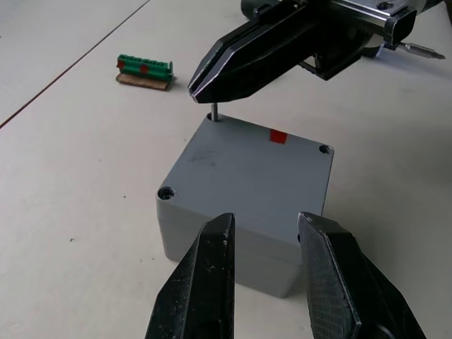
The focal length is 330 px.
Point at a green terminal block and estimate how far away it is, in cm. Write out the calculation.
Position in the image: (130, 65)
Edge pixels: (117, 63), (172, 72)
Span in pixels = √((172 − 117)² + (72 − 63)²) = 56 px
Real span ≈ 4.7 cm
Depth = focal length × real span / span in pixels = 330 × 4.7 / 56 = 27.7 cm
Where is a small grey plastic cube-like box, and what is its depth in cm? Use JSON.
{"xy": [257, 173], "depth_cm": 16.0}
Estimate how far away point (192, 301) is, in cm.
6.1
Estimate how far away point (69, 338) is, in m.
0.160
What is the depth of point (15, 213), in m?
0.197
